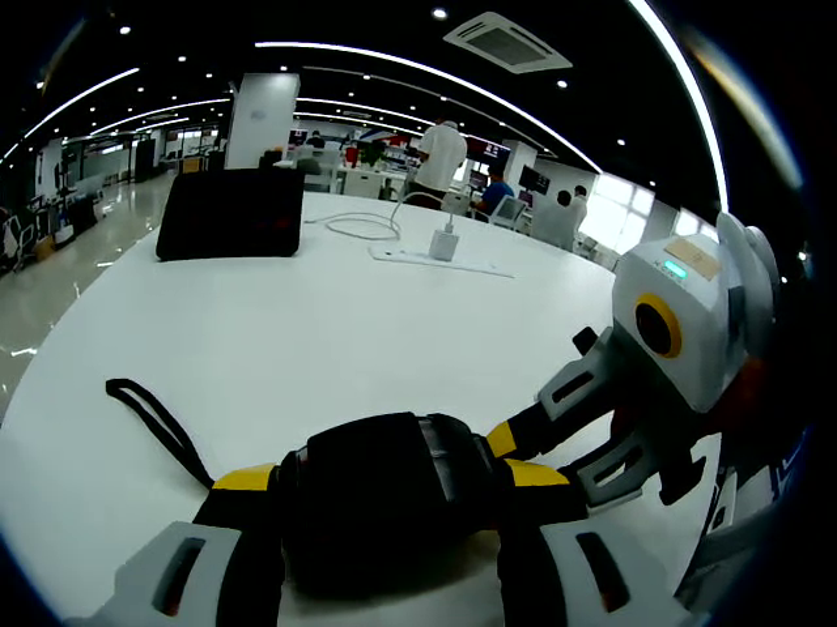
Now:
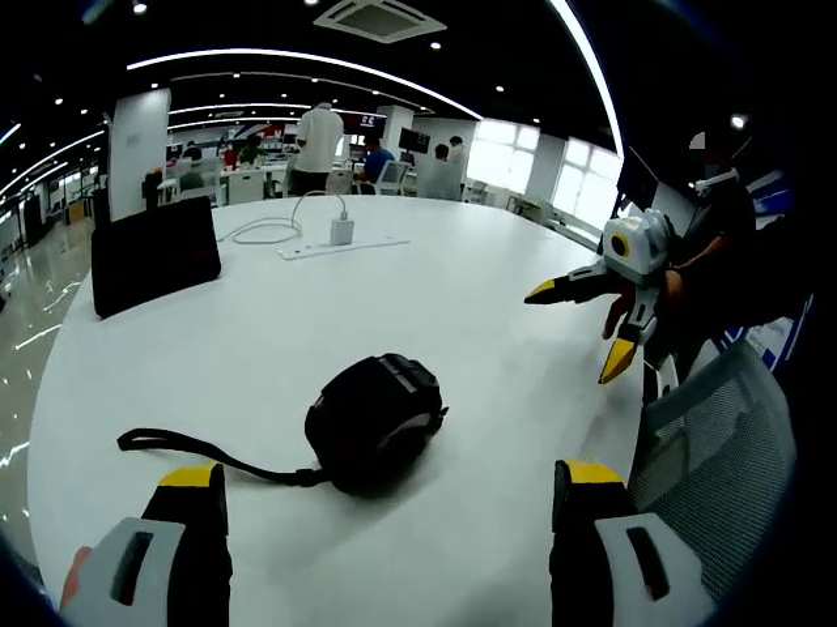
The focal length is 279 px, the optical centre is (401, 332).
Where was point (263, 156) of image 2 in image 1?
[385, 162]
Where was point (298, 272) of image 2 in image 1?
[382, 274]
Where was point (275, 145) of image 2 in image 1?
[399, 156]
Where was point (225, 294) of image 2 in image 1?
[296, 273]
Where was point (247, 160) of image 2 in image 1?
[368, 161]
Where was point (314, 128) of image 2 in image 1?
[437, 145]
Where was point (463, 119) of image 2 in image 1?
[583, 169]
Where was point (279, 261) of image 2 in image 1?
[366, 258]
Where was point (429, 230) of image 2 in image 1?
[536, 271]
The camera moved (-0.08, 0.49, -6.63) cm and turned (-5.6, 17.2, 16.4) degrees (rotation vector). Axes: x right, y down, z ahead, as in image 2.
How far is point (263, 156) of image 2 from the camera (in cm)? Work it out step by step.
Match in image 1: (385, 162)
Lens distortion: too large to triangulate
Depth ≈ 275.4 cm
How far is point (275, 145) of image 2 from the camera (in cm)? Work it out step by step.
Match in image 1: (399, 156)
Lens distortion: too large to triangulate
Depth ≈ 453.2 cm
